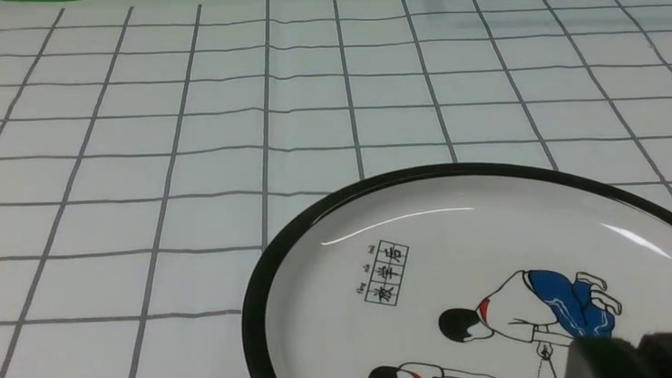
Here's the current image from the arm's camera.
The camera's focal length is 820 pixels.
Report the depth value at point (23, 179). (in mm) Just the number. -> 392
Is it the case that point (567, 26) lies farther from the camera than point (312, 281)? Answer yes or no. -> yes
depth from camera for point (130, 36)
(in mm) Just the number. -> 525
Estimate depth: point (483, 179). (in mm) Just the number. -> 358
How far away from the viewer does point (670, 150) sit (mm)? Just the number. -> 415
